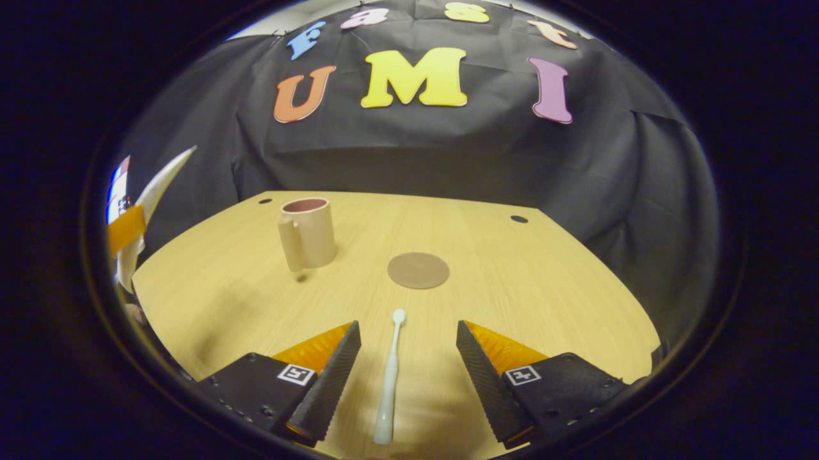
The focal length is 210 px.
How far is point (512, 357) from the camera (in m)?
0.09
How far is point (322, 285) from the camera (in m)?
0.25
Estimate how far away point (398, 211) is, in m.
0.53
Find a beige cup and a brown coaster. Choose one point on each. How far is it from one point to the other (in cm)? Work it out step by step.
Beige cup: at (308, 231), depth ≈ 25.6 cm
Brown coaster: at (418, 270), depth ≈ 29.6 cm
Offset across the image ≈ 16.4 cm
Depth offset = 29.6 - 25.6 = 4.0 cm
Total distance = sqrt(offset across the image^2 + depth offset^2) = sqrt(16.4^2 + 4.0^2) = 16.9 cm
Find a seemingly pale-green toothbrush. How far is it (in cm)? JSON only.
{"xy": [389, 377], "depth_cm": 13.9}
